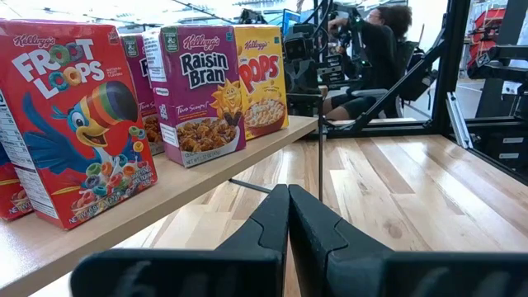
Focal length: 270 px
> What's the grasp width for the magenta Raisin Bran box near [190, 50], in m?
The magenta Raisin Bran box near [190, 50] is roughly 0.081 m across.
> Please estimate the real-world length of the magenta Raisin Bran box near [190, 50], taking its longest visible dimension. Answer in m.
The span of the magenta Raisin Bran box near [190, 50] along its longest direction is 0.119 m.
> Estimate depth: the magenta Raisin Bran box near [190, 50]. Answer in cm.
Measured from the camera, the magenta Raisin Bran box near [190, 50] is 22.5 cm away.
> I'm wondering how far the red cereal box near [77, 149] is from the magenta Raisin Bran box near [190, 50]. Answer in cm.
From the magenta Raisin Bran box near [190, 50] to the red cereal box near [77, 149] it is 11.5 cm.
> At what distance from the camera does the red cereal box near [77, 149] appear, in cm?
The z-distance from the camera to the red cereal box near [77, 149] is 16.9 cm.
